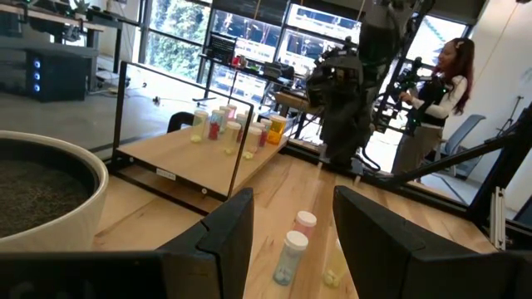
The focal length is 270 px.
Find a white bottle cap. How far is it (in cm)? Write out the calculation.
Position in the image: (305, 218)
Endpoints: (296, 215), (316, 222)
Span in the image = √((316 − 296)² + (222 − 215)²) = 21 px
Real span ≈ 2.7 cm
Distance from the camera = focal length × real span ÷ span in the image = 270 × 2.7 ÷ 21 = 34.7 cm
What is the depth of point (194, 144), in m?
0.527
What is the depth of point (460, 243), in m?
0.573
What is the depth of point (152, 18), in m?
3.776
